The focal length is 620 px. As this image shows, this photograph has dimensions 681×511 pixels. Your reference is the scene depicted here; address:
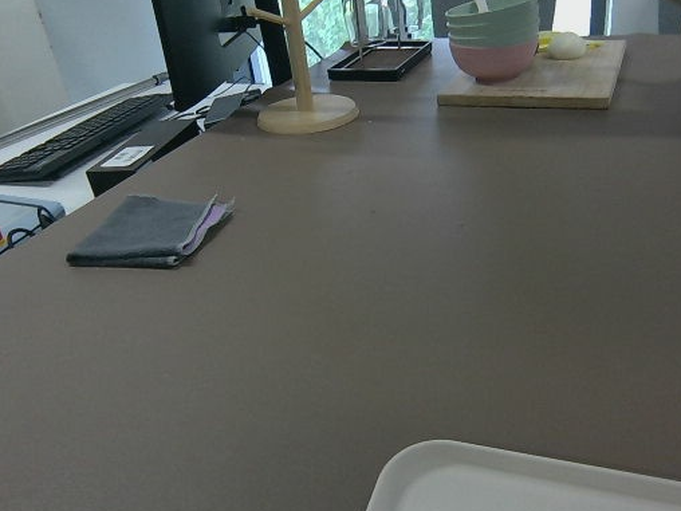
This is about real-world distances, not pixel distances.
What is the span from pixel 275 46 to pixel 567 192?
676 millimetres

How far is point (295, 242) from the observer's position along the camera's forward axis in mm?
592

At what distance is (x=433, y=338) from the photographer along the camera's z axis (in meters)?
0.443

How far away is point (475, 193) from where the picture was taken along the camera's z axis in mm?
633

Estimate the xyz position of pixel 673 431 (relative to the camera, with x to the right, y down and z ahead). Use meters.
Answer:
(0.189, 0.100, 0.344)

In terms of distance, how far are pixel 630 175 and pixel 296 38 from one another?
47.2 cm

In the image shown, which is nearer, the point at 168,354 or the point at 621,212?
the point at 168,354

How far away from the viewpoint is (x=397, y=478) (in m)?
0.334

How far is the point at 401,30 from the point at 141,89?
679 millimetres

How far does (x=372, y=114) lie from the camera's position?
2.932 ft

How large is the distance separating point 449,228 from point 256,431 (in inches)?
10.89

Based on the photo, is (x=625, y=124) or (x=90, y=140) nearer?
(x=625, y=124)

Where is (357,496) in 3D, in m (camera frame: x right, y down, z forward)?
(0.009, 0.130, 0.337)

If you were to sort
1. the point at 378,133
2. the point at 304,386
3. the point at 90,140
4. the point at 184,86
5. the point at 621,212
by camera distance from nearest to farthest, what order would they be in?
the point at 304,386 < the point at 621,212 < the point at 378,133 < the point at 184,86 < the point at 90,140

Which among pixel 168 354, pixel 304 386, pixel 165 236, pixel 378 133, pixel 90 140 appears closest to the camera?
pixel 304 386

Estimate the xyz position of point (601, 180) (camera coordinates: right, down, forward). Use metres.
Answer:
(0.267, -0.077, 0.625)

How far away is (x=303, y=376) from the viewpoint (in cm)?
42.7

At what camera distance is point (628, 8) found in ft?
6.748

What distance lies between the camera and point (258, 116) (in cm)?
94.6

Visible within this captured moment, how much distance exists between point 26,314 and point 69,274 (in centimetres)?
6.2

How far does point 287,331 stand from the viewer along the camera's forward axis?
0.471m

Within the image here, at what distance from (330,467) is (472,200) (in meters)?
0.348

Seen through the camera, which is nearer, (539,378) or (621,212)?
(539,378)
